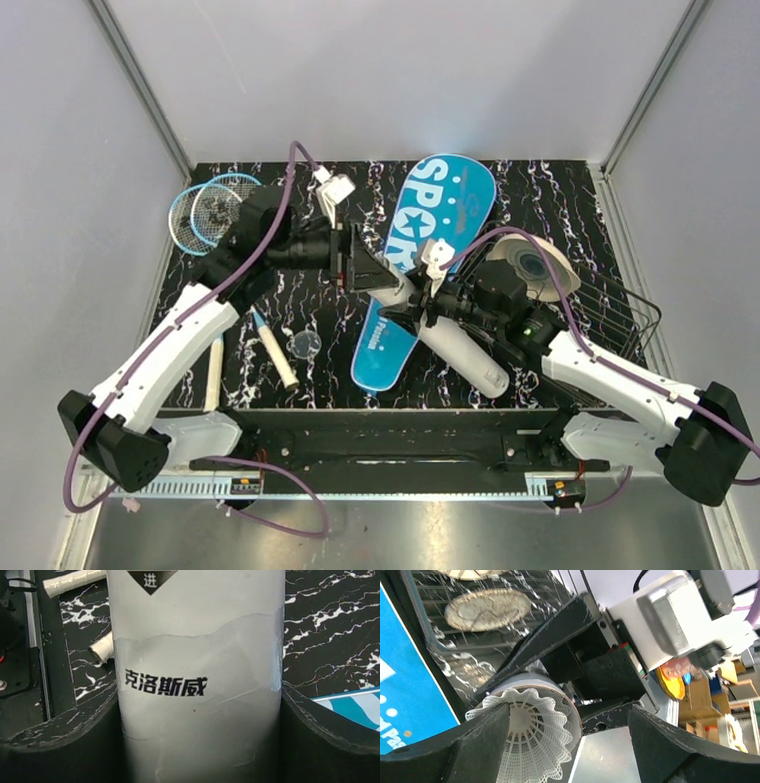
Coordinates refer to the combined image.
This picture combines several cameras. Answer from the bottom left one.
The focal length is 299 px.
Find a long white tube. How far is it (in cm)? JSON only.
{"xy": [195, 655], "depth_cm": 7.7}
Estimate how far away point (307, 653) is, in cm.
44.6
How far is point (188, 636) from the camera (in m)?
0.076
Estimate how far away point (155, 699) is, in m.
0.083
